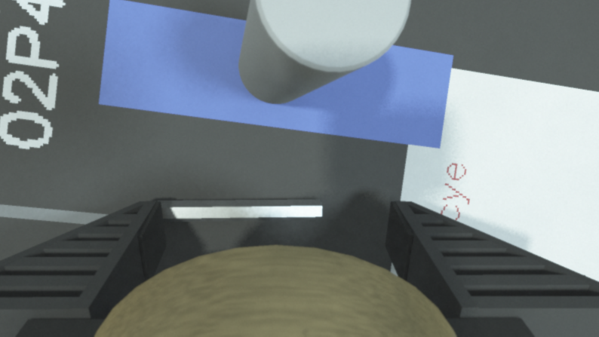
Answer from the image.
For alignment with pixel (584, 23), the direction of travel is right.
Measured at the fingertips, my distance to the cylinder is 7.2 cm.
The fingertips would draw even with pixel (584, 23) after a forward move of 4.5 cm.
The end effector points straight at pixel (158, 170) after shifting 3.6 cm left and 1.3 cm up.
